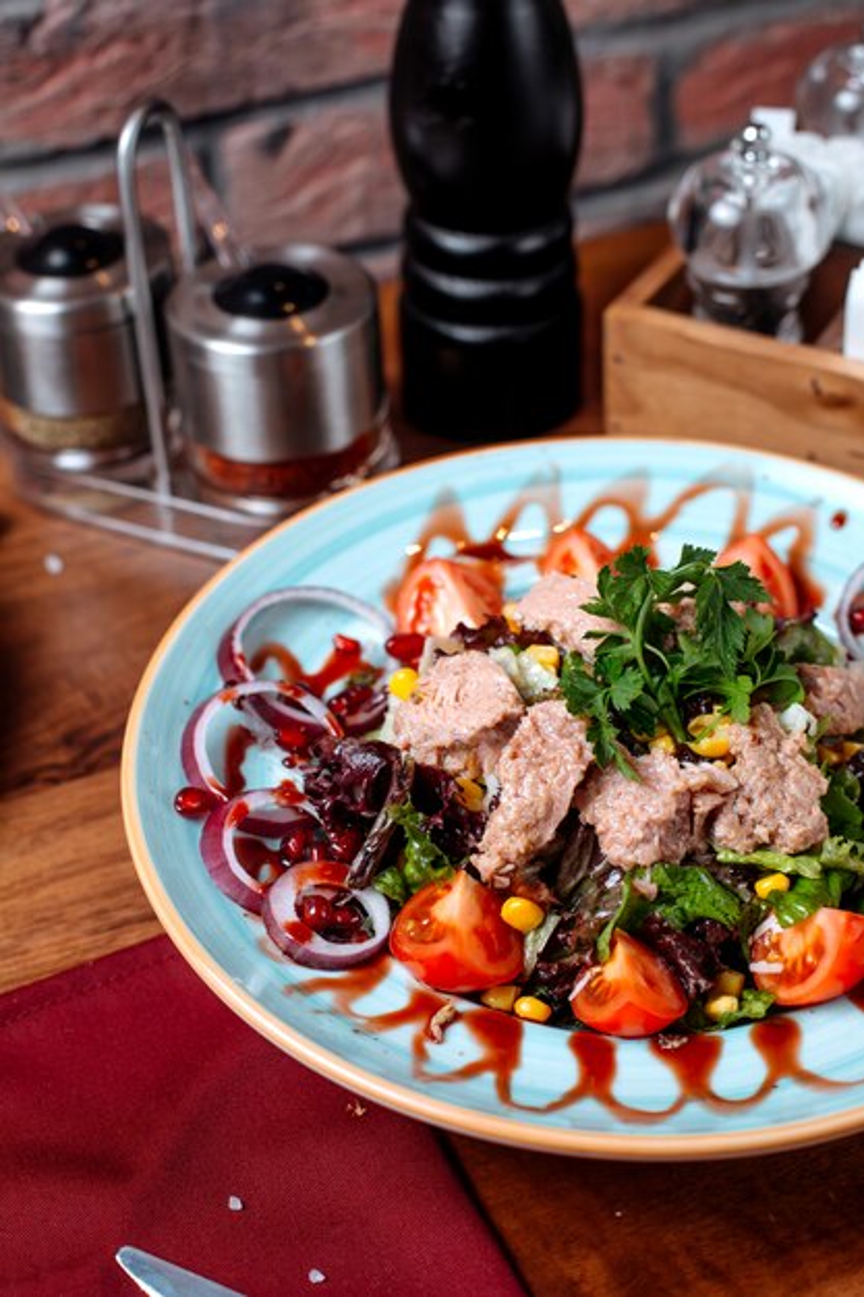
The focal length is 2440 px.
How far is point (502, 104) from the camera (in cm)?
96.0
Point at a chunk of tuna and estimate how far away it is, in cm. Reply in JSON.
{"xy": [533, 788], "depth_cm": 77.7}
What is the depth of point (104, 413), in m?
1.001
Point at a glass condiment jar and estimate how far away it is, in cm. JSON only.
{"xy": [278, 378], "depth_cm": 94.3}
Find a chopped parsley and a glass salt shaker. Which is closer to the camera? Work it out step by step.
Chopped parsley: at (672, 651), depth ≈ 80.4 cm
Glass salt shaker: at (751, 235), depth ≈ 96.3 cm
Compare the depths: 80.4 < 96.3
Closer to the camera: chopped parsley
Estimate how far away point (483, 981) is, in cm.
76.2
